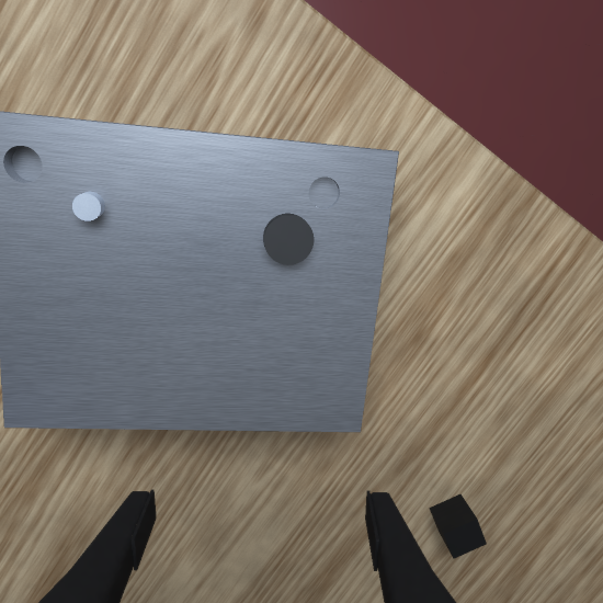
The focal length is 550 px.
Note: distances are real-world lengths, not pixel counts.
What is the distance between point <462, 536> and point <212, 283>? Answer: Roughly 0.28 m
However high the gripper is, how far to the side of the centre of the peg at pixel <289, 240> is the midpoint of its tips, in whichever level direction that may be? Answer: Roughly 0.06 m
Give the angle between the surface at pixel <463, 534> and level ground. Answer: Roughly 0 degrees
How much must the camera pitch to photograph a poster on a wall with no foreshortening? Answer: Roughly 72 degrees
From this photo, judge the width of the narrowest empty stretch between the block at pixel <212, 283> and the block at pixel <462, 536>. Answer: Roughly 0.14 m
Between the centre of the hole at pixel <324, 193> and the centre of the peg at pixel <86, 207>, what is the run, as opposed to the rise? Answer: Roughly 0.12 m
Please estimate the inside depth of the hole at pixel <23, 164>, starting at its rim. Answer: Roughly 0.01 m
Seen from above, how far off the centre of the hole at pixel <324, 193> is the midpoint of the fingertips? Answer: Roughly 0.09 m
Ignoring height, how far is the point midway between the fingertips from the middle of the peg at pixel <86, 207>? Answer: Roughly 0.10 m
